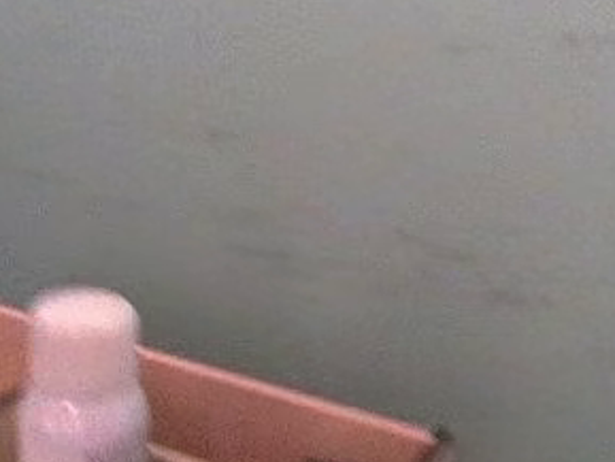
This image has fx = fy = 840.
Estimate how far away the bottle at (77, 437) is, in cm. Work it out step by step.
Physical size ~ 4.3 cm
Edge pixels: (18, 437), (145, 437)
Size in pixels = 145 - 18 = 127 px
Distance = focal length * physical size / size in pixels = 840 * 4.3 / 127 = 28.4 cm
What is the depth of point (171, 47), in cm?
43.4
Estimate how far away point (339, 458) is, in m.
0.35
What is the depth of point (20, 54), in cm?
47.1
